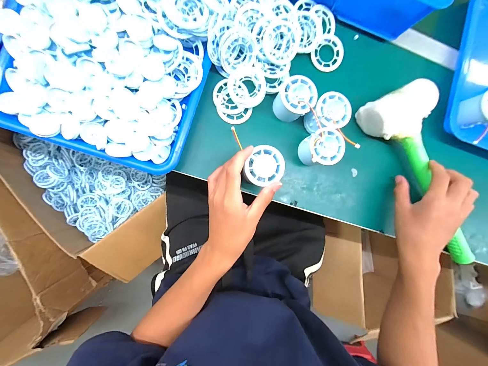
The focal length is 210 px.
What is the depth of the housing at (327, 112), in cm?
33.7
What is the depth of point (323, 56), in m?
0.358
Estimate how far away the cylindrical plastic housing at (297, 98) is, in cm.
32.8
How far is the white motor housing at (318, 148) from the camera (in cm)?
33.4
